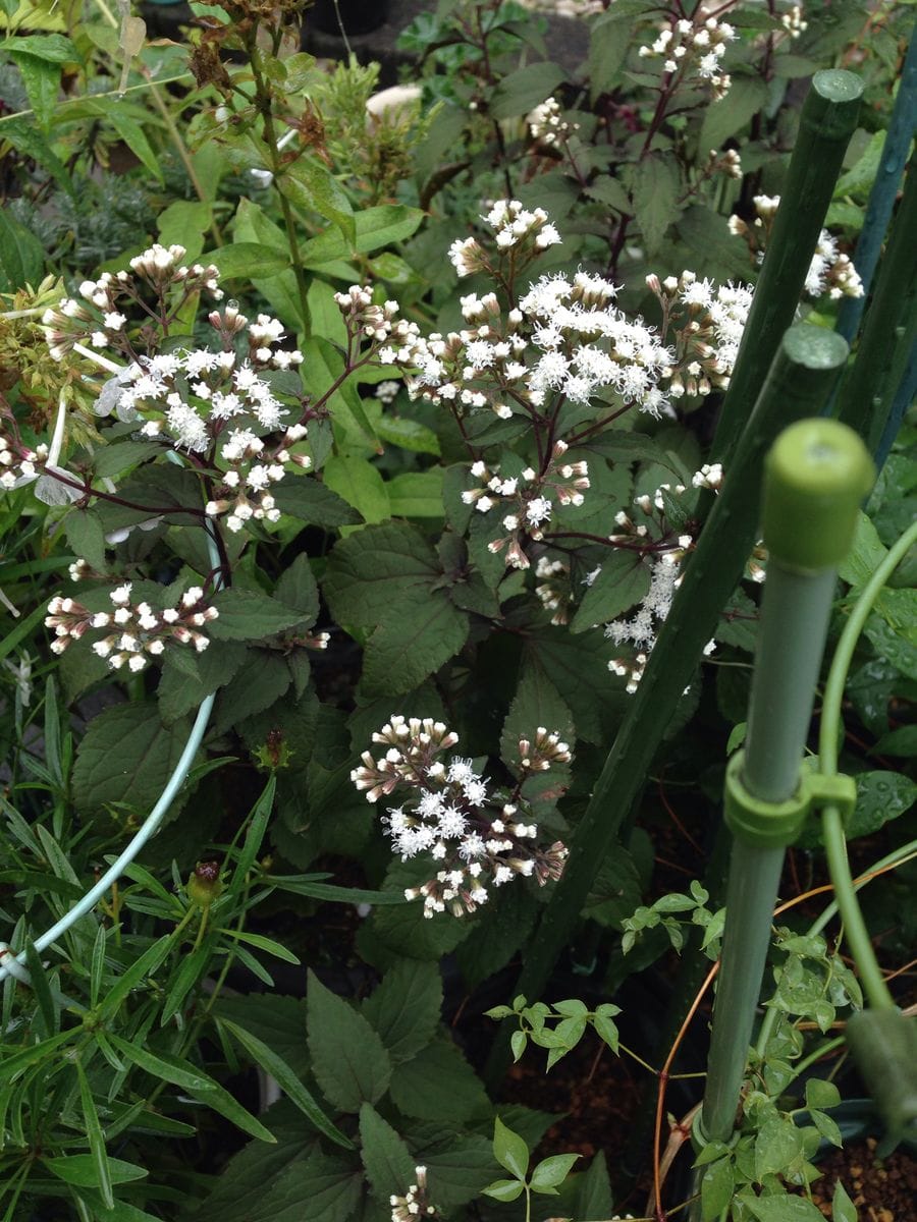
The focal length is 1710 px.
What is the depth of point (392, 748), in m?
0.628
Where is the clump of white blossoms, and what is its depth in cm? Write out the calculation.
Location: (659, 573)
Opposite edges: (628, 690), (701, 468)
Size in the image = √((701 − 628)² + (690 − 468)²) = 234 px
Physical size ≈ 8.8 cm
Distance = focal length × physical size ÷ size in the image = 1710 × 8.8 ÷ 234 = 64.3 cm
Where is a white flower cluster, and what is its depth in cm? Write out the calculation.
Location: (545, 352)
Opposite edges: (416, 359), (662, 344)
Size in the image = √((662 − 416)² + (359 − 344)²) = 246 px
Physical size ≈ 8.8 cm
Distance = focal length × physical size ÷ size in the image = 1710 × 8.8 ÷ 246 = 61.2 cm
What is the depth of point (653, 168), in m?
0.781
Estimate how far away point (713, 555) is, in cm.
48.8
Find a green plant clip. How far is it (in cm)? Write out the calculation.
Location: (783, 813)
Opposite edges: (723, 814), (856, 792)
Size in the image = √((856 − 723)² + (814 − 792)²) = 135 px
Physical size ≈ 3.2 cm
Distance = focal length × physical size ÷ size in the image = 1710 × 3.2 ÷ 135 = 40.5 cm
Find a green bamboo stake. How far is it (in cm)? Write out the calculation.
Location: (683, 643)
Opposite edges: (493, 1082), (817, 331)
Size in the image = √((817 − 493)² + (1082 − 331)²) = 818 px
Physical size ≈ 24.5 cm
Distance = focal length × physical size ÷ size in the image = 1710 × 24.5 ÷ 818 = 51.2 cm
